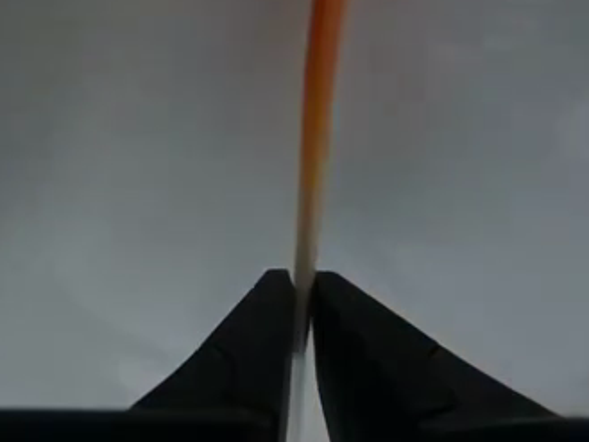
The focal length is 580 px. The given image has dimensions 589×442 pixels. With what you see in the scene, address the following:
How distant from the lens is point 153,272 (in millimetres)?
120

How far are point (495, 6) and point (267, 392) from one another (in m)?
0.069

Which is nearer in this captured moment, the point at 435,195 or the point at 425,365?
the point at 425,365

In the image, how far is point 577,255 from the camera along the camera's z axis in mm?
119

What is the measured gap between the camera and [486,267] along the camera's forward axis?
120mm

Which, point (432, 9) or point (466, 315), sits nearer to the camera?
point (432, 9)

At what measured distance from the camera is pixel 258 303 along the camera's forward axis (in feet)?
0.288

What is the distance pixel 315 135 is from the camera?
4.13 inches

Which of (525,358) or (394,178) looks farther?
(525,358)

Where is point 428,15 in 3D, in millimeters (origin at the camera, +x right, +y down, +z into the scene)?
(21, -33, 93)

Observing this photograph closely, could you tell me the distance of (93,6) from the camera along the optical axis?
95 mm

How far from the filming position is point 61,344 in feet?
0.432

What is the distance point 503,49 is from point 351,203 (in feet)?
0.122

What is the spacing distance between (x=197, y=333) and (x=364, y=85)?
64 millimetres

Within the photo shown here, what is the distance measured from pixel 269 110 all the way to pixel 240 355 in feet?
0.161

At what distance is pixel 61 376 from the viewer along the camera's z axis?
0.449 feet

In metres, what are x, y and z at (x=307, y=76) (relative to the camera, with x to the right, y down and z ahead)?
(0.002, -0.025, 0.100)

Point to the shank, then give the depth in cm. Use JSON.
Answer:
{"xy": [303, 256], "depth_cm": 11.4}
